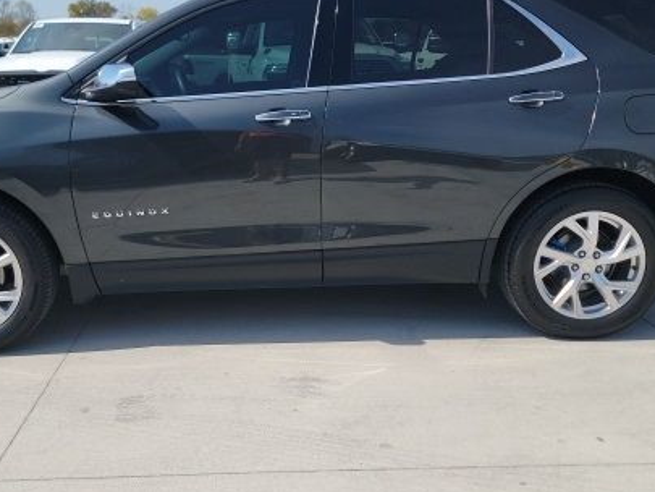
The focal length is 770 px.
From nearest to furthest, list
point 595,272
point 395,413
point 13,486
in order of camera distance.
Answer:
point 13,486
point 395,413
point 595,272

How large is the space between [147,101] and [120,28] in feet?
24.2

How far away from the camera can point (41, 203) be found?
3.61m

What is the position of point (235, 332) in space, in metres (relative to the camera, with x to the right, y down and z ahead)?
(-0.49, 0.46, 4.11)

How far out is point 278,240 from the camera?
3770mm

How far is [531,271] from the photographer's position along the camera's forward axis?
13.0 ft

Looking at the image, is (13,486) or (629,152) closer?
(13,486)

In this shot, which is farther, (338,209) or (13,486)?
(338,209)

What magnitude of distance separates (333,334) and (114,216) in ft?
4.28

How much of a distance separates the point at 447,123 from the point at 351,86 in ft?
1.64

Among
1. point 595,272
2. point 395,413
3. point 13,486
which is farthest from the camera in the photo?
point 595,272

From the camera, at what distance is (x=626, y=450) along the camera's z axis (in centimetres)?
302

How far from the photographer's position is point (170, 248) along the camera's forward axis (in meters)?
3.74

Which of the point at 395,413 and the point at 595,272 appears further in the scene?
the point at 595,272

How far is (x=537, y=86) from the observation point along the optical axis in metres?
3.80

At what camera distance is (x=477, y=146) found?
3764mm

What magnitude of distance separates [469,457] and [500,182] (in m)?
1.43

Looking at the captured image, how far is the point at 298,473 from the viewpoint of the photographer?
2.84 metres

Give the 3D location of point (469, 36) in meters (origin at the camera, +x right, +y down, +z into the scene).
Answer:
(0.71, -1.05, 3.85)

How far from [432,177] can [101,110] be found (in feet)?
5.38

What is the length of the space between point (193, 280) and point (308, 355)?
2.23ft

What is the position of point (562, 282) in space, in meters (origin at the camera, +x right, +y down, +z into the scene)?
(1.20, 0.18, 4.02)

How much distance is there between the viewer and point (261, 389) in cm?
348
